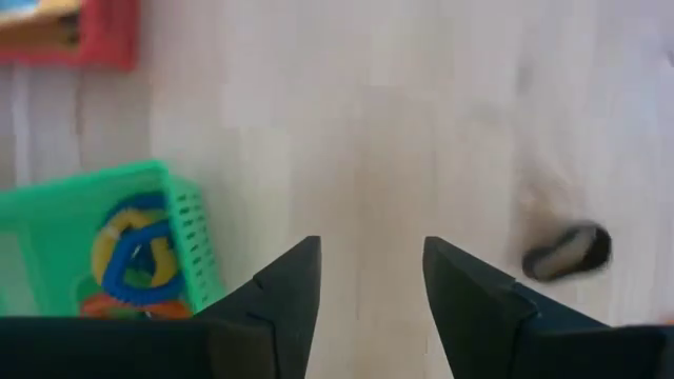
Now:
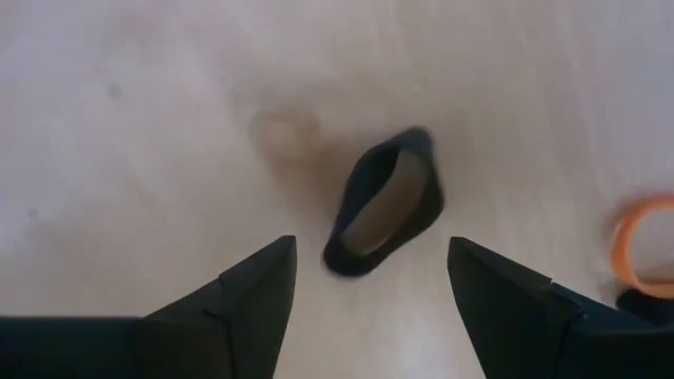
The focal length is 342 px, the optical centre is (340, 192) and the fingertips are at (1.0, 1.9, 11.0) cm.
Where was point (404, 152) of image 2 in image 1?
[583, 232]
